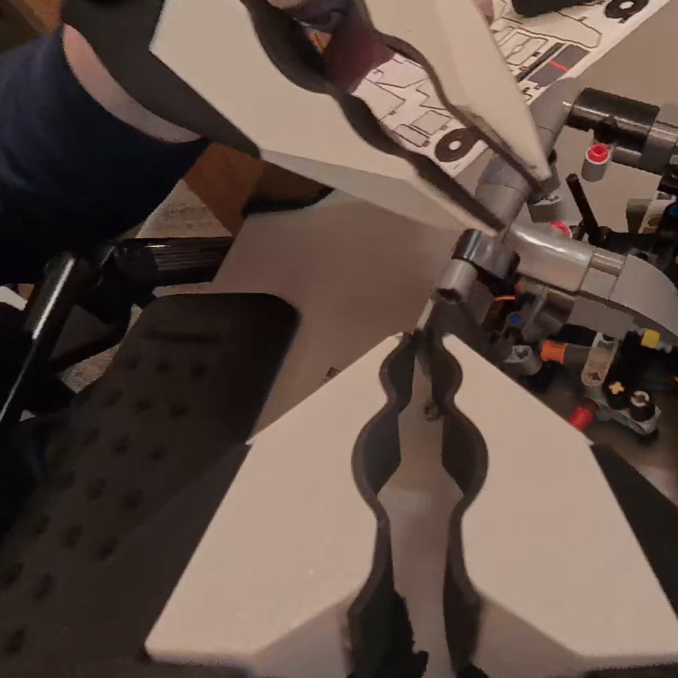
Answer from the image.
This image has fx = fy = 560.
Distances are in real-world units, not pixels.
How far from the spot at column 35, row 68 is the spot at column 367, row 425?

They're about 26.6 cm apart.

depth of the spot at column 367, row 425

9.8 cm from the camera.

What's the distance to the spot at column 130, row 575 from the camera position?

I'd estimate 7.4 cm.

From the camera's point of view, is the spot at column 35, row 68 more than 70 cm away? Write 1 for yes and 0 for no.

0

